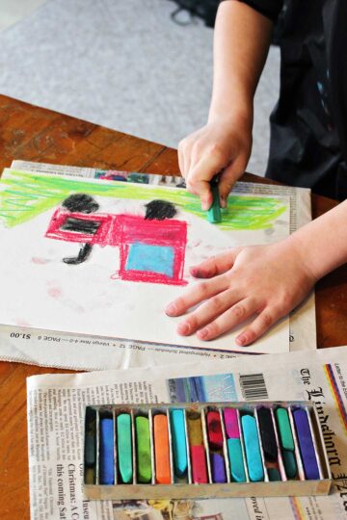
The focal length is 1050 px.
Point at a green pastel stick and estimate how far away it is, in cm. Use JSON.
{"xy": [143, 450], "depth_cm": 88.1}
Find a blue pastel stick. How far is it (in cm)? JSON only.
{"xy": [106, 452], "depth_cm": 87.2}
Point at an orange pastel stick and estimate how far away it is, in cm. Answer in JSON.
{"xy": [161, 449], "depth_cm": 88.2}
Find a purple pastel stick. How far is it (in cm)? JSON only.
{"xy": [306, 445], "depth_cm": 88.7}
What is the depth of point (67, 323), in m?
1.001
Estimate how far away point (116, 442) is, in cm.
87.7
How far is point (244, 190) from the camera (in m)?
1.165
